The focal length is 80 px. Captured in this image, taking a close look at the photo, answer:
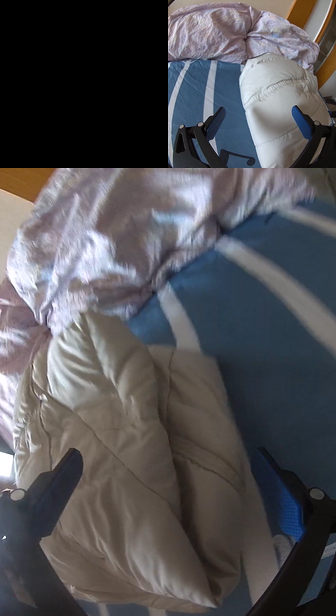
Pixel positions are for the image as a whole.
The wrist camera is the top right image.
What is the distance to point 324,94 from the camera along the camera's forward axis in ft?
4.93

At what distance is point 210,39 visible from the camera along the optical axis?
9.64 inches

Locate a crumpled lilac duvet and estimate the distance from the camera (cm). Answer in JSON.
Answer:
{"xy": [227, 32], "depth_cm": 27.2}

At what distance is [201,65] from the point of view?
280 millimetres

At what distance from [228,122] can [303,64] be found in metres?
0.55

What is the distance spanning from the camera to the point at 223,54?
0.30 metres

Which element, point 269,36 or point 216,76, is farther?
point 269,36

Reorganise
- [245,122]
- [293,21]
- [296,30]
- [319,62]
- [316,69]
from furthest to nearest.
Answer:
[316,69], [319,62], [293,21], [296,30], [245,122]

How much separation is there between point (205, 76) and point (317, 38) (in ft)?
2.81

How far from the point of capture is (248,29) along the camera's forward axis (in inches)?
13.21

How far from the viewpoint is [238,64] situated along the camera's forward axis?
34.4 centimetres

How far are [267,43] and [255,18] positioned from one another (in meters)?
0.15

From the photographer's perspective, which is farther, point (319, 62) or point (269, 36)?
point (319, 62)

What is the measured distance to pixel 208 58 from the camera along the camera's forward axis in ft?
0.96

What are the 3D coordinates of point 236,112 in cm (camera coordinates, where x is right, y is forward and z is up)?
(-4.2, 20.6, -7.8)

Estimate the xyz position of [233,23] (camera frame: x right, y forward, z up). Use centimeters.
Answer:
(-8.8, 27.4, 26.6)

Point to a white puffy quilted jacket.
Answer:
(278, 93)

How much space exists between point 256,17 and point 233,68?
29.3 centimetres

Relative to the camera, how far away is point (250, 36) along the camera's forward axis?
0.35m
